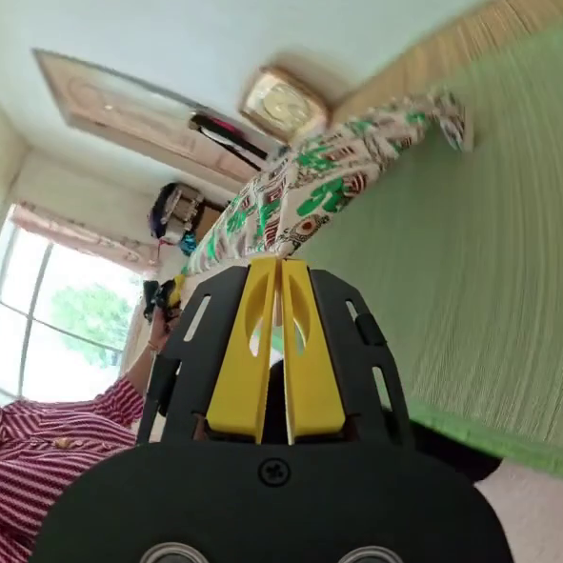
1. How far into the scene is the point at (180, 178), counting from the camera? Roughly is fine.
243 centimetres.
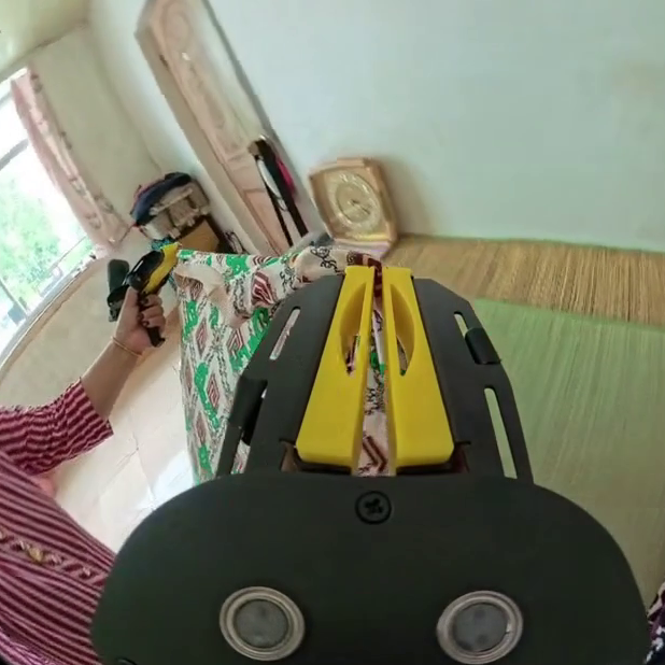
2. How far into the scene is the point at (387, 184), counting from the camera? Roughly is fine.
106 centimetres.
